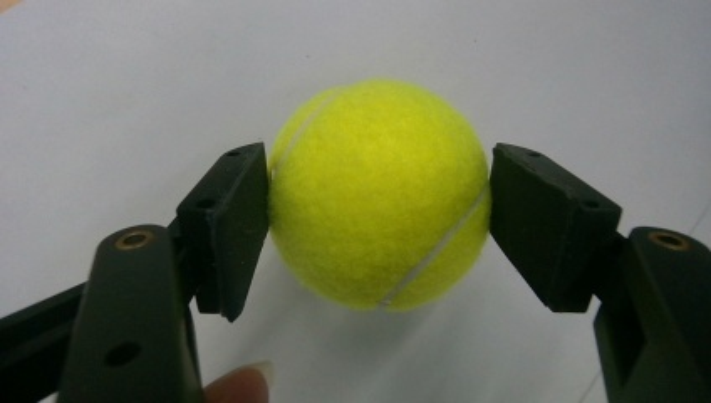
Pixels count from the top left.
camera depth of pixel <103, 383>	44mm.
pixel <594, 289> range from camera	77mm.
additional distance pixel <311, 83> beyond pixel <396, 162>	89mm.
far object pixel <381, 98> vs pixel <27, 155>	Pixel <27, 155>.
